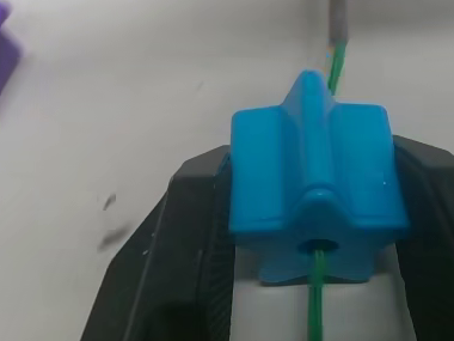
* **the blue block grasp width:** 2.9 centimeters
